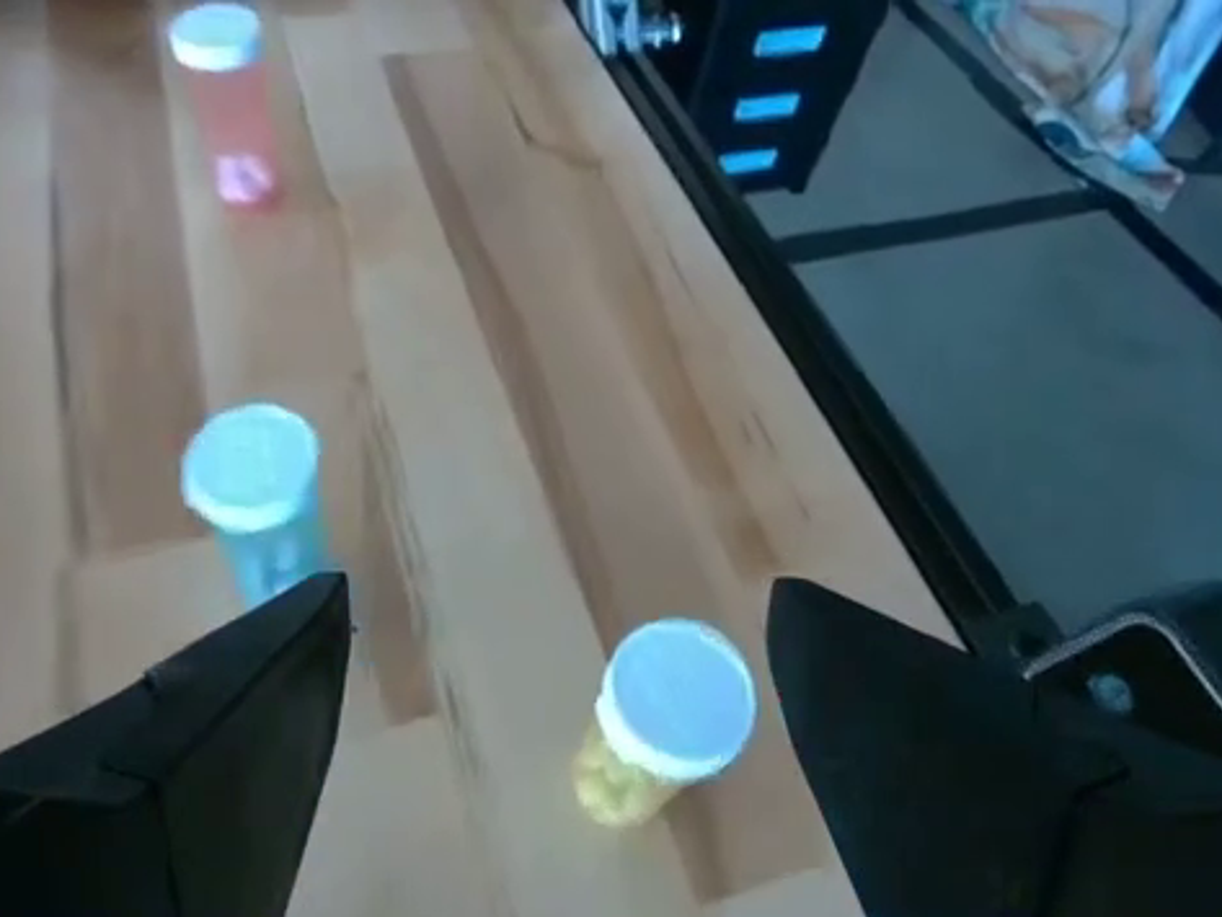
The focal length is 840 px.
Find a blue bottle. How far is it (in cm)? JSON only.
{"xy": [254, 492], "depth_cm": 16.6}
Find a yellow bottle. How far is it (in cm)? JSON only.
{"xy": [665, 721], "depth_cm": 14.4}
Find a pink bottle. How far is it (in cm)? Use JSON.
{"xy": [226, 104], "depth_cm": 26.7}
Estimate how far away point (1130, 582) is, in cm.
125.1
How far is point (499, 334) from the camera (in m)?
0.273
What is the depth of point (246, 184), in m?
0.297
